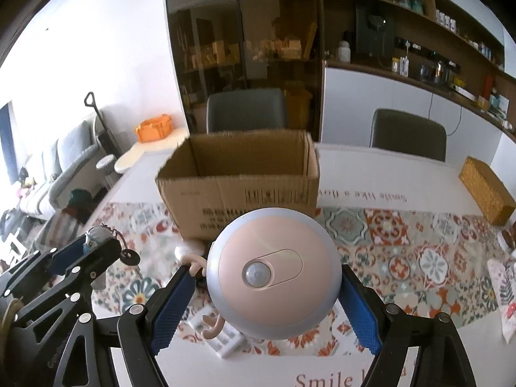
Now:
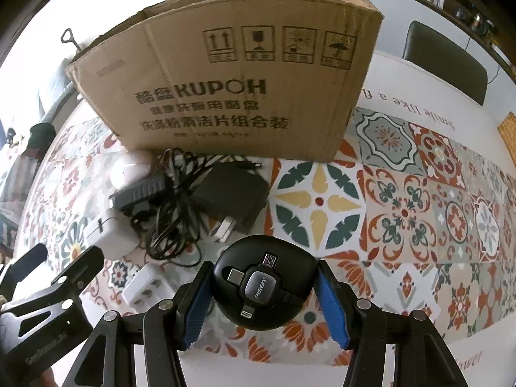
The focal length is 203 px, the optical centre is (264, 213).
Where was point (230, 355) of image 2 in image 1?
[257, 353]
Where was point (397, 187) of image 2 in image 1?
[350, 255]
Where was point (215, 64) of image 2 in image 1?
[248, 204]
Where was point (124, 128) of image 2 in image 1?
[186, 225]
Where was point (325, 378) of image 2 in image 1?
[314, 365]
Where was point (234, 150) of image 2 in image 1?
hidden
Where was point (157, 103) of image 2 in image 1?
[214, 216]
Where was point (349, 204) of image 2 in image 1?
hidden
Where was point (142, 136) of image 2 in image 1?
[198, 231]
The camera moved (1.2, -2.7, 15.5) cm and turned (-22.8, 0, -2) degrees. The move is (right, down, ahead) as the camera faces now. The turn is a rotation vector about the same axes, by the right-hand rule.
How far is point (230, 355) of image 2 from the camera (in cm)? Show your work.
Match in image 1: (257, 353)
Lens distortion: too large to triangulate
Estimated depth ≈ 13.2 cm
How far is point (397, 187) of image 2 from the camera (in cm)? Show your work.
Match in image 1: (350, 255)
Lens distortion: too large to triangulate
Estimated depth ≈ 17.9 cm
